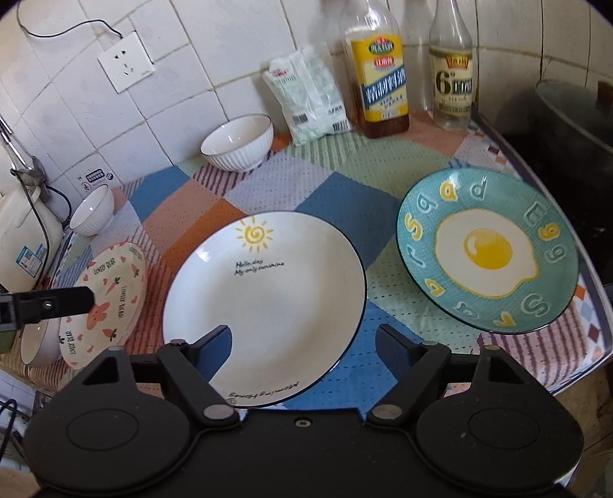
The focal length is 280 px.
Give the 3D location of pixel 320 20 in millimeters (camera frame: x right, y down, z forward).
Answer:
(28, -362, 309)

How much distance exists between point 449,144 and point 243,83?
1.115 ft

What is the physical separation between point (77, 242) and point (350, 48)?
0.655m

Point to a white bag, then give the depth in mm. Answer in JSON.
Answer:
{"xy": [310, 92], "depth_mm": 368}

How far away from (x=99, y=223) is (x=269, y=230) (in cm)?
38.9

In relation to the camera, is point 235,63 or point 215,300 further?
point 235,63

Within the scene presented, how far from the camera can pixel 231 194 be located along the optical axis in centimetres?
41.1

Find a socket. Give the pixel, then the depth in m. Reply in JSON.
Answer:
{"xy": [125, 63], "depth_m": 0.324}

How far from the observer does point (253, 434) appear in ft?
0.167

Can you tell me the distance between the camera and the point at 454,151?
13.66 inches

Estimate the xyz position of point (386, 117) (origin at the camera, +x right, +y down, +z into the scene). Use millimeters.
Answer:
(125, -220, 373)

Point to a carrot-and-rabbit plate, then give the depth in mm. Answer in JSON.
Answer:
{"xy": [107, 303], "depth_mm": 347}

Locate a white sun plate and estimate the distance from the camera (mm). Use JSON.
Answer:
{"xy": [268, 303], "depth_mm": 282}

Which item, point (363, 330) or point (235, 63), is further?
point (235, 63)

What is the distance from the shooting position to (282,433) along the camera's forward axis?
5.2 cm

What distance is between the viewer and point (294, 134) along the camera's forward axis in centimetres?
42.1

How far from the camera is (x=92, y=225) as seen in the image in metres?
0.441

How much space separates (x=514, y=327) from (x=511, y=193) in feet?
0.557

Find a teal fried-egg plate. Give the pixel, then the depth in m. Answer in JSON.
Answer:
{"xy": [487, 249], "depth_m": 0.245}

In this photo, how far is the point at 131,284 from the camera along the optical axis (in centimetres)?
35.2

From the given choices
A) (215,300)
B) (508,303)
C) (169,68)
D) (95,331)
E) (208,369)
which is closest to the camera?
(208,369)

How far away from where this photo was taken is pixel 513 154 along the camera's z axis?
31.8cm

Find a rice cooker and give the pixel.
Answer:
(23, 245)
